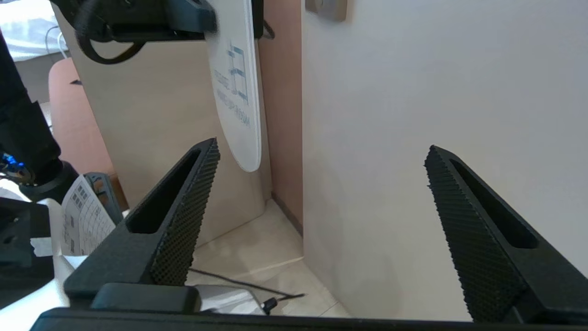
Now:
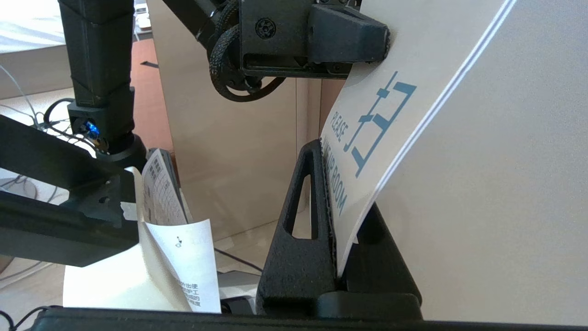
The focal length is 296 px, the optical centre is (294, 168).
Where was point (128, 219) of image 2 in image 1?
[40, 255]
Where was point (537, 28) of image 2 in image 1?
[429, 20]
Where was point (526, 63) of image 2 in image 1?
[426, 52]
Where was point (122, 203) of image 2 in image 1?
[32, 239]
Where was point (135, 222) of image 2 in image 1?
[49, 258]
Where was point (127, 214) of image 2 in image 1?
[38, 250]
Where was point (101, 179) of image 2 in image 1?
[8, 217]
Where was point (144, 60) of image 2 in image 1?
[75, 79]
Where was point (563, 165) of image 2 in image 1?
[469, 141]
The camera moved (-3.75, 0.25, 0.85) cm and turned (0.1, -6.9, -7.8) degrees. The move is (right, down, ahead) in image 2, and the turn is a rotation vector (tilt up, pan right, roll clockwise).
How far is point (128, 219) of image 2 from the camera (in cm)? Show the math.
Same point in image 1: (40, 255)
Lens distortion: small
Without the rotation = (40, 255) rotated by (-0.1, 6.9, 7.8) degrees = (88, 218)
Parallax in x = 88 − 128 = -40 px
Pixels from centre = 88 − 294 = -206 px
Depth = (focal length × move right − pixels from centre × move ahead) / parallax = (296 × (-3.75) − (-206) × 0.85) / (-40) = (-1110 − (-175.1)) / (-40) = -934.9 / (-40) = 23.4 cm
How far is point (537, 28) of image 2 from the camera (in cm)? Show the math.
Same point in image 1: (429, 20)
Lens distortion: too large to triangulate
Depth by eye ≈ 28.6 cm
